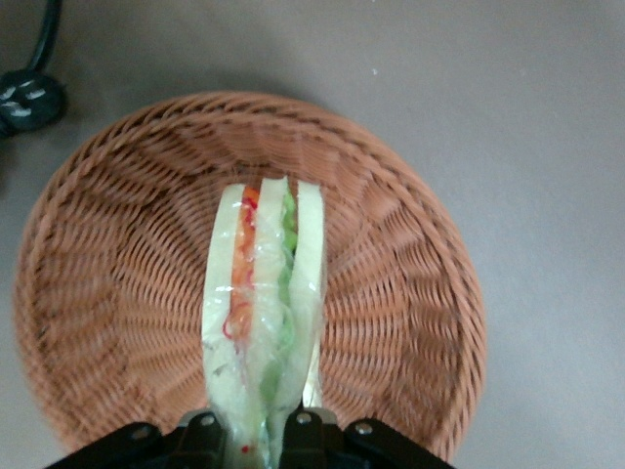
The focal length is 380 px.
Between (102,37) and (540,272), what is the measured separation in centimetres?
33.6

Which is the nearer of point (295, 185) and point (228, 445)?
point (228, 445)

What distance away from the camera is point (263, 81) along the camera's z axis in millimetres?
250

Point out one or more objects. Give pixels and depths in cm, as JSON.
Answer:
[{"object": "basket", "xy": [118, 254], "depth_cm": 27.1}]

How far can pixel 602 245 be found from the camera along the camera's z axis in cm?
24.5

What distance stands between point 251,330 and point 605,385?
0.882ft

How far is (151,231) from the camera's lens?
26.3 centimetres

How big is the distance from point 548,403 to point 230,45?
0.331 metres

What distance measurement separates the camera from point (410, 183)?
0.199m

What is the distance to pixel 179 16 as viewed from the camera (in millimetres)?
248

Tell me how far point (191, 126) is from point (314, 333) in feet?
0.461

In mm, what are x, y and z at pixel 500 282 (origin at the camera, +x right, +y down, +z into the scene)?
(126, 30, 256)

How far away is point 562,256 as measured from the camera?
0.249m

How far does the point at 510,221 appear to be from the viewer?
0.815ft

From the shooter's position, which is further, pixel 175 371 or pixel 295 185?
pixel 175 371

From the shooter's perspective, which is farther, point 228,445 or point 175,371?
point 175,371

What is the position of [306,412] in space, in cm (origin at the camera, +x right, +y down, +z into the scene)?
(-0.3, 5.4, 11.8)

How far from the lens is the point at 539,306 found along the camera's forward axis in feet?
0.842
